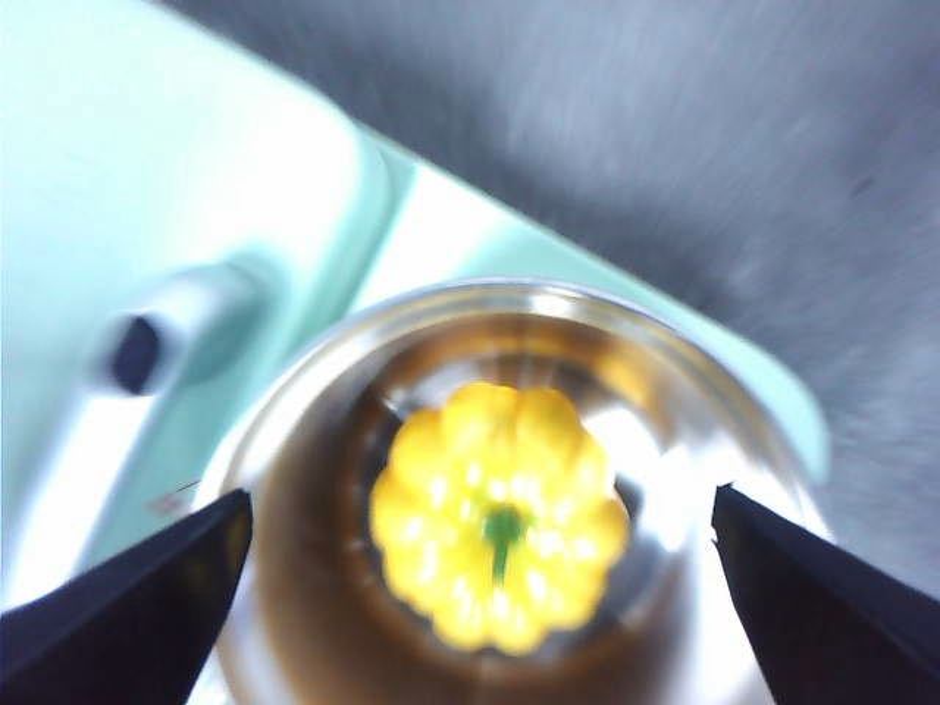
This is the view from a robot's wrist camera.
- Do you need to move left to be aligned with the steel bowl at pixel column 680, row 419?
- nope
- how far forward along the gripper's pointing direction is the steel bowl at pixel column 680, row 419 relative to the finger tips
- 5.4 centimetres
